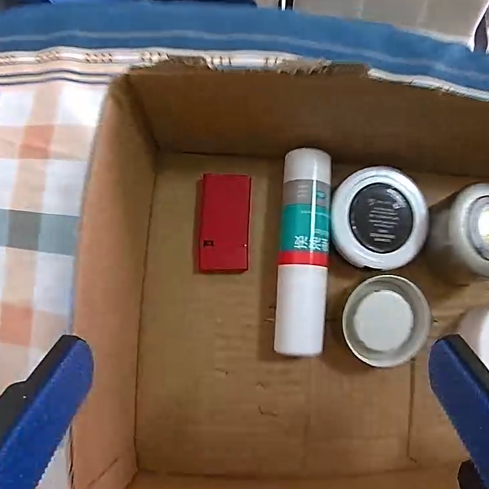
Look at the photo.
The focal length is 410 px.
In the robot's view, is the red box at pixel (x=225, y=193) wider than 0.8 inches? Answer in JSON.

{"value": true}

Picture-wise, does getting the red box at pixel (x=225, y=193) to the cardboard box at pixel (x=222, y=451) require moving it down or up? Answer in JSON.

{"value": "down"}

